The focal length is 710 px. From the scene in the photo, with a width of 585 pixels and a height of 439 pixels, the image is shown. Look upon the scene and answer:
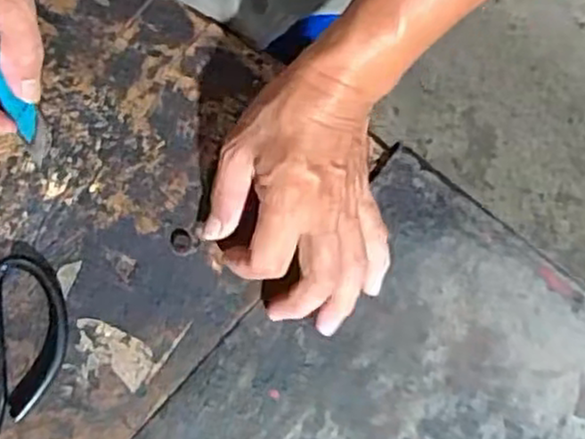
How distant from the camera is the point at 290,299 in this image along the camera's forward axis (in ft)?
1.40

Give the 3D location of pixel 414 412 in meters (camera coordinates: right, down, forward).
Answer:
(0.067, 0.113, 0.455)

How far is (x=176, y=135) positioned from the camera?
0.46m

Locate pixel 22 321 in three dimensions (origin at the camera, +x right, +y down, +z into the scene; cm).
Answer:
(-16.6, 6.3, 41.8)

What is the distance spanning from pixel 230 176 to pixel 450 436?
200 millimetres

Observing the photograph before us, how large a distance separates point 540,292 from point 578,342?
3.5 centimetres

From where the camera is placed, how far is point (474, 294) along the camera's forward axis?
0.47 metres

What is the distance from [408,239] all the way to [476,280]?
46mm

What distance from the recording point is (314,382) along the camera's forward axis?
447 mm

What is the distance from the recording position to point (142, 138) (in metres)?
0.46

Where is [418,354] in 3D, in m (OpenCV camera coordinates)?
(0.070, 0.081, 0.462)

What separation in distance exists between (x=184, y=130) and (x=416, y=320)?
185 millimetres

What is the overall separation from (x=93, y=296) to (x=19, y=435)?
0.09 meters

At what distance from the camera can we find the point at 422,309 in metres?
0.47

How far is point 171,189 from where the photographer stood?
0.45m

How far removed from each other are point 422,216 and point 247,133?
0.434ft

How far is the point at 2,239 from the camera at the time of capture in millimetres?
428

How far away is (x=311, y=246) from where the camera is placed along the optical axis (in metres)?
0.41
